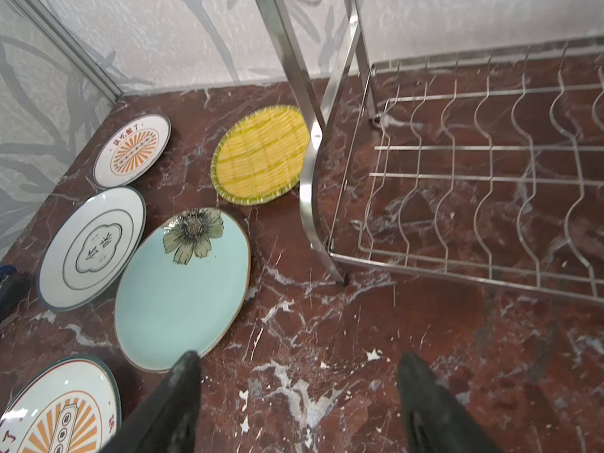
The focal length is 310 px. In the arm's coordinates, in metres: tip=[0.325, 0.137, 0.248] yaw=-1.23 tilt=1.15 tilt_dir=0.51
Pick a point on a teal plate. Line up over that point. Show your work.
Teal plate: pixel (183, 284)
Where the gripper would land: (383, 415)
Offset right in the picture ≈ -0.235 m
Offset up in the picture ≈ 0.141 m
Picture right, in the arm's axes = (cos(yaw), sin(yaw)) = (cos(-1.23), sin(-1.23)) = (0.334, -0.942)
Picture up, in the arm's axes = (-sin(yaw), cos(yaw)) = (0.942, 0.334)
Move = offset right × picture right + offset up × picture up = -0.235 × (0.334, -0.942) + 0.141 × (0.942, 0.334) = (0.054, 0.268) m
Target = tip + move = (0.325, 0.137) + (0.054, 0.268) = (0.379, 0.405) m
Length of the move = √(0.054² + 0.268²) = 0.273 m
Lined up already (within 0.02 m)? 0.273 ≥ 0.02, so no
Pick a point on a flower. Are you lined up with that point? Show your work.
Flower: pixel (195, 225)
Where the gripper would land: (383, 415)
Offset right in the picture ≈ -0.229 m
Offset up in the picture ≈ 0.220 m
Picture right, in the arm's axes = (cos(yaw), sin(yaw)) = (cos(-1.23), sin(-1.23)) = (0.334, -0.942)
Picture up, in the arm's axes = (-sin(yaw), cos(yaw)) = (0.942, 0.334)
Move = offset right × picture right + offset up × picture up = -0.229 × (0.334, -0.942) + 0.220 × (0.942, 0.334) = (0.131, 0.289) m
Target = tip + move = (0.325, 0.137) + (0.131, 0.289) = (0.456, 0.426) m
Length of the move = √(0.131² + 0.289²) = 0.317 m
Lined up (within 0.02 m)? 0.317 ≥ 0.02, so no
